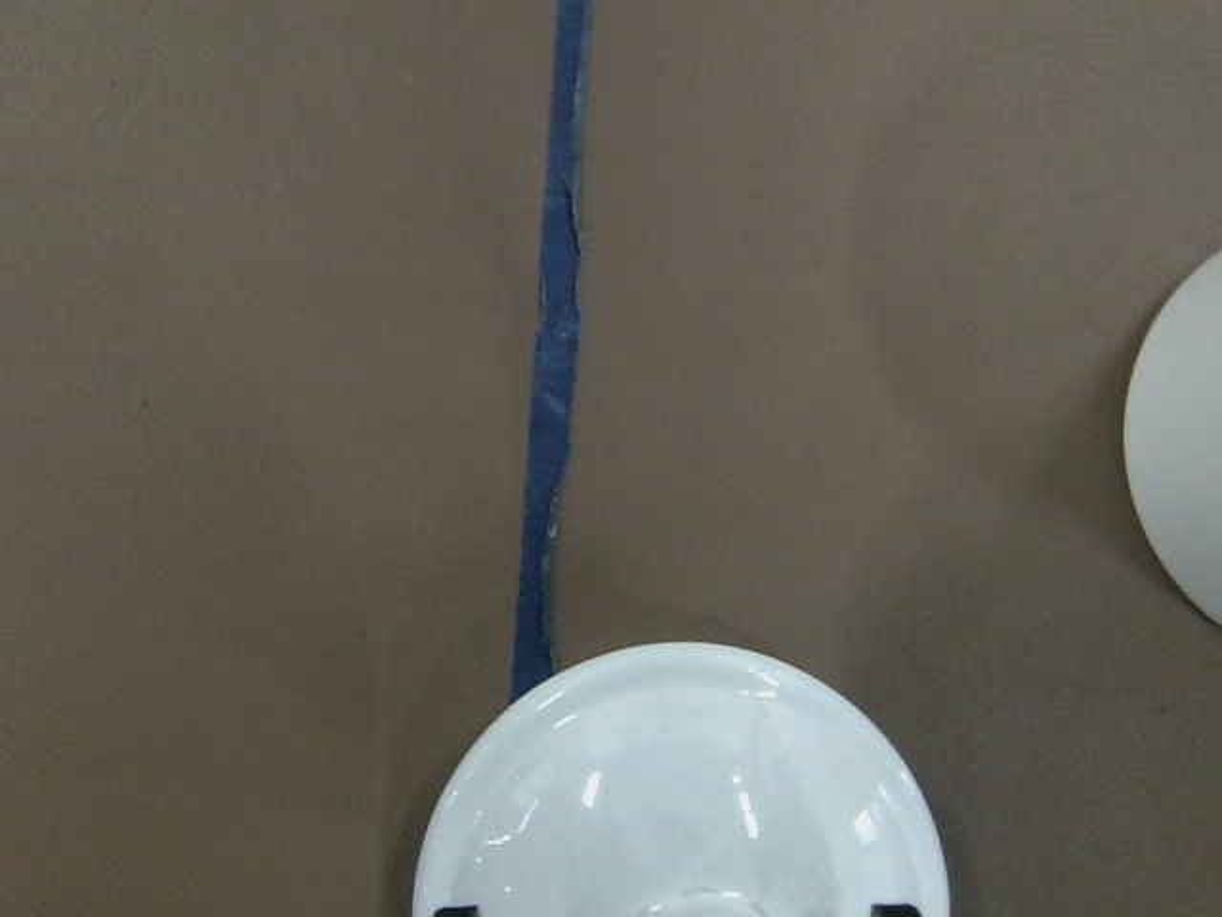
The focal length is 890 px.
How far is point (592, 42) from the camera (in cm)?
19.4
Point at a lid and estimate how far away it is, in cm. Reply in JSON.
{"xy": [678, 805], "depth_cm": 17.6}
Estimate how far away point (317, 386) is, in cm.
19.1
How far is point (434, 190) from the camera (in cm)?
19.3
